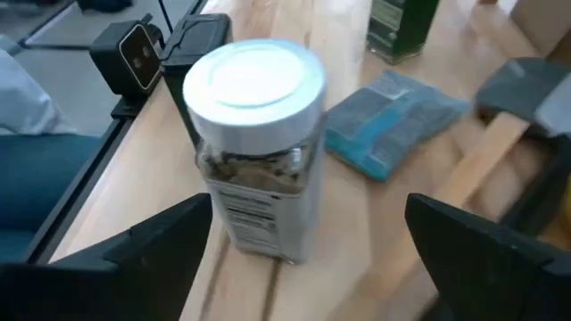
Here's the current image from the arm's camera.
If something struck the green-lidded jar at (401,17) on its right as seen in the photo, would the green-lidded jar move toward the edge or the middle of the frame?
The middle
Poking the green-lidded jar so it moves toward the image's vertical centre line: left or right side?
Right
Working up from the photo's lower edge, would the blue packet at (397,111) be met sooner than the green-lidded jar?
Yes
